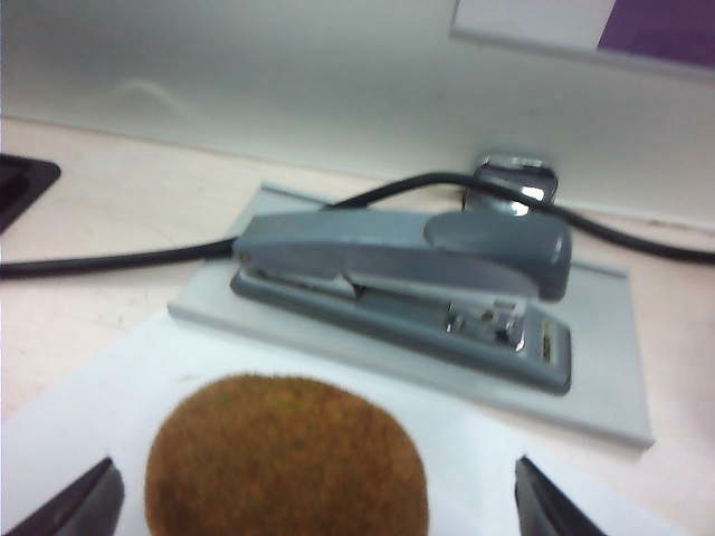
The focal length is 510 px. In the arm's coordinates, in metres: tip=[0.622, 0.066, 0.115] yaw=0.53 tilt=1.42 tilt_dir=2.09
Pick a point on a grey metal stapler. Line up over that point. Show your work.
Grey metal stapler: at (445, 285)
Spot straight below the gripper: (315, 493)
Error right in the picture ≈ 0.037 m
Error up in the picture ≈ 0.080 m
Picture right, in the arm's axes = (cos(yaw), sin(yaw)) = (cos(0.53), sin(0.53)) = (0.863, 0.506)
Picture up, in the arm's axes = (-sin(yaw), cos(yaw)) = (-0.506, 0.863)
Move = error right × picture right + error up × picture up = 0.037 × (0.863, 0.506) + 0.080 × (-0.506, 0.863) = (-0.009, 0.088) m
Target = tip + move = (0.622, 0.066) + (-0.009, 0.088) = (0.613, 0.154) m
Distance to move = √((-0.009)² + 0.088²) = 0.088 m
Already lined up (within 0.02 m)? 0.088 ≥ 0.02, so no
